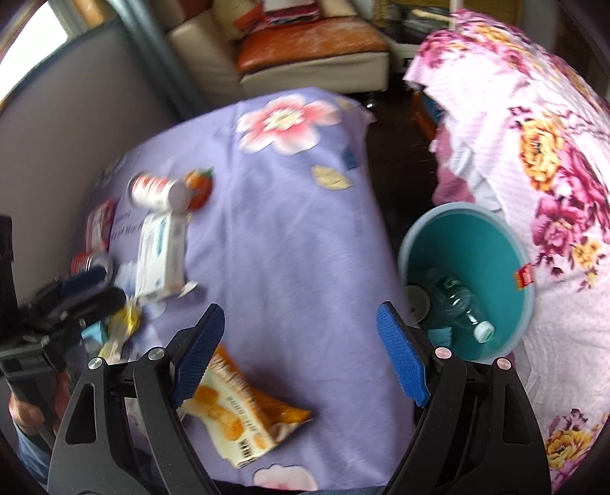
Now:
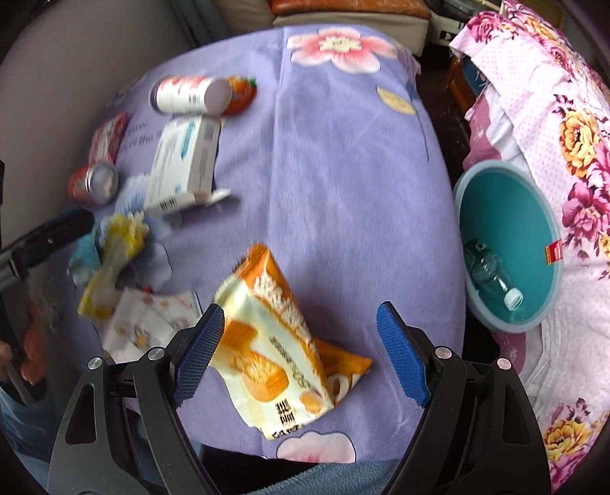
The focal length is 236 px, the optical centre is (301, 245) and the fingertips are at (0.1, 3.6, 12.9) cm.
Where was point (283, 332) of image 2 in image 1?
[233, 394]
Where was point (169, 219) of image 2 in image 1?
[155, 305]
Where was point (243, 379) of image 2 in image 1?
[217, 424]
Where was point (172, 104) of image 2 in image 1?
[145, 203]
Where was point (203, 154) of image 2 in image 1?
[174, 251]
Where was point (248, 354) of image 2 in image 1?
[217, 407]
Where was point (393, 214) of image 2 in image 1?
[324, 292]
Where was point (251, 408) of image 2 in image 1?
[224, 445]
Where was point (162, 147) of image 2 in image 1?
[143, 242]
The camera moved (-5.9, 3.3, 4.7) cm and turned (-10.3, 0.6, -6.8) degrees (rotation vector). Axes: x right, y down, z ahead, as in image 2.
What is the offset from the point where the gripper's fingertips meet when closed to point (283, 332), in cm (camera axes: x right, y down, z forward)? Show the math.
In image 1: (233, 394)
Lens distortion: too large to triangulate
Depth ~ 12.9 cm
Right of the camera ~ -1.0 cm
Down from the camera ~ 5.0 cm
Offset = (right, down, depth) - fingertips = (-1.0, 5.0, 12.9) - (0.1, 3.6, 12.9) = (-1.1, 1.4, 0.0) cm
Between the fingers? maybe
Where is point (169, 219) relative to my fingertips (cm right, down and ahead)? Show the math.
In image 1: (155, 305)
Lens distortion: too large to triangulate
Depth ~ 21.3 cm
Right of the camera ~ -13.5 cm
Down from the camera ~ -2.7 cm
Offset = (right, down, depth) - fingertips = (-13.5, -2.7, 21.3) - (0.1, 3.6, 12.9) = (-13.6, -6.3, 8.4) cm
Between the fingers? no
